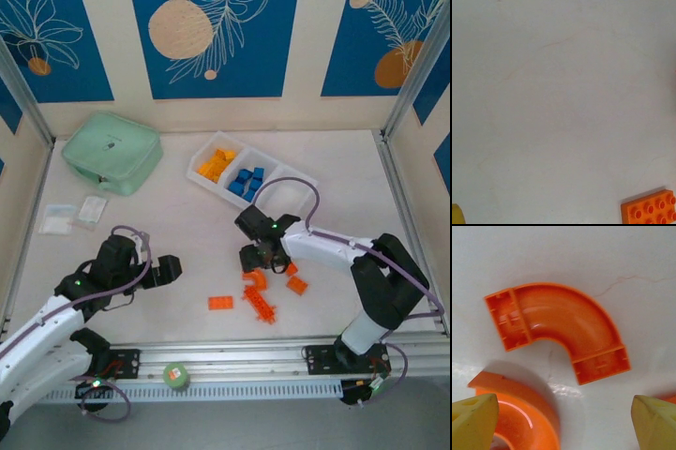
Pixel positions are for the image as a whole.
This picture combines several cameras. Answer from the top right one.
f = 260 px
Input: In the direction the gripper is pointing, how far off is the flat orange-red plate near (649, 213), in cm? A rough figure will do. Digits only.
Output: 11
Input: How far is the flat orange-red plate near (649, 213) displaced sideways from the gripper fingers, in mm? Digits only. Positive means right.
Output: 55
